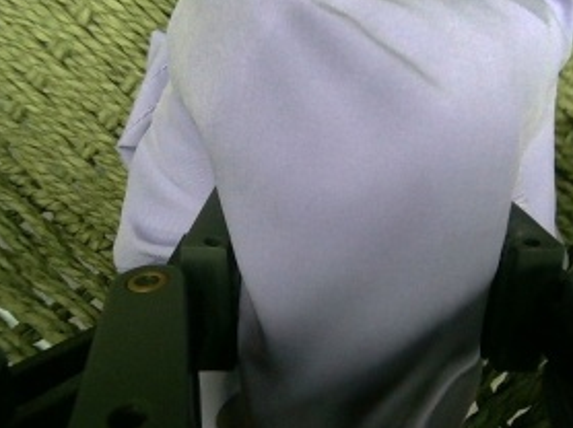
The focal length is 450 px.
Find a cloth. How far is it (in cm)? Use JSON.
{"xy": [347, 103], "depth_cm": 7.0}
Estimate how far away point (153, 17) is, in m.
0.130
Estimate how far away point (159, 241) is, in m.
0.116
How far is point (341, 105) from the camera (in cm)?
7.0
